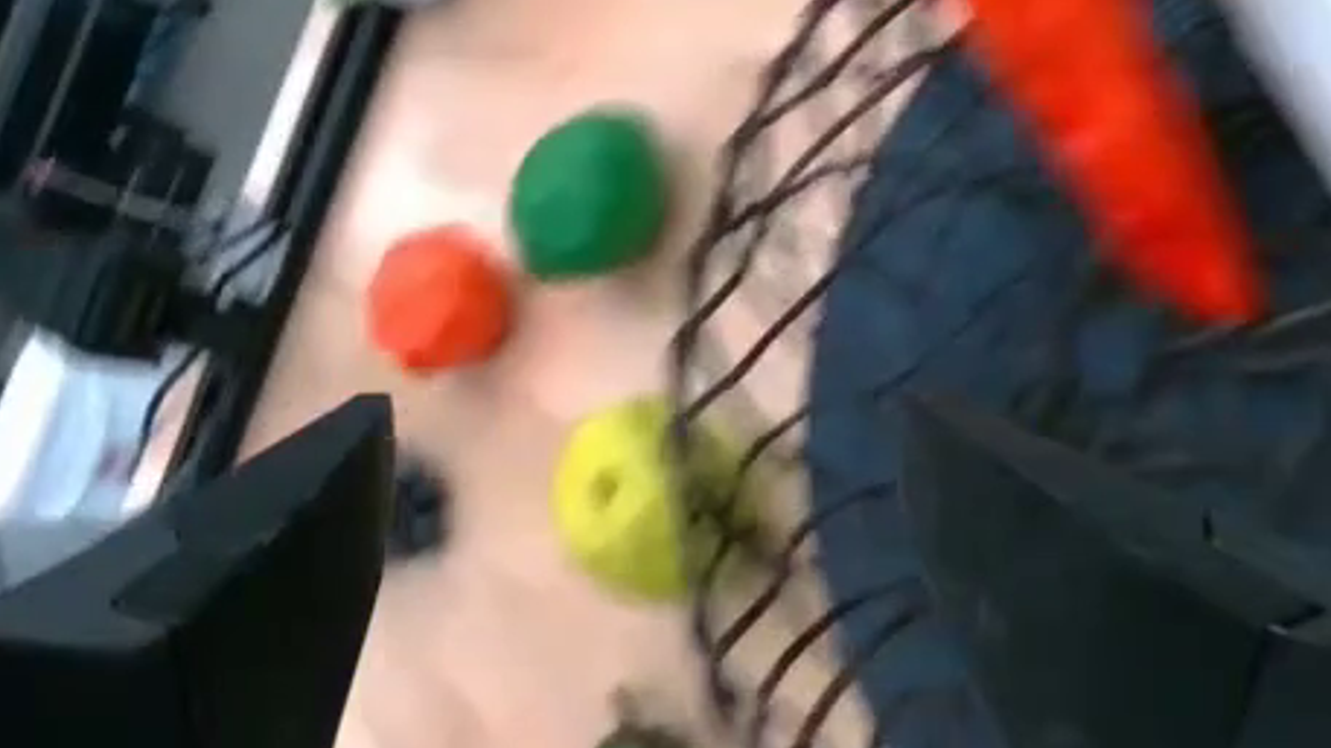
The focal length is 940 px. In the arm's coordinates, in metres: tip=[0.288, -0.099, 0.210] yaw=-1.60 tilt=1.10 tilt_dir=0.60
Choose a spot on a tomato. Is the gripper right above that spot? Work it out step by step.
Tomato: pixel (441, 298)
Spot straight below the gripper: (1228, 578)
Offset right in the picture ≈ -0.288 m
Offset up in the picture ≈ 0.157 m
Picture right, in the arm's axes = (cos(yaw), sin(yaw)) = (cos(-1.60), sin(-1.60)) = (-0.029, -1.000)
Picture up, in the arm's axes = (-sin(yaw), cos(yaw)) = (1.000, -0.029)
Move = offset right × picture right + offset up × picture up = -0.288 × (-0.029, -1.000) + 0.157 × (1.000, -0.029) = (0.165, 0.283) m
Goal = tip + move = (0.288, -0.099) + (0.165, 0.283) = (0.453, 0.184) m
Length of the move = √(0.165² + 0.283²) = 0.328 m
Lined up (within 0.02 m)? 0.328 ≥ 0.02, so no
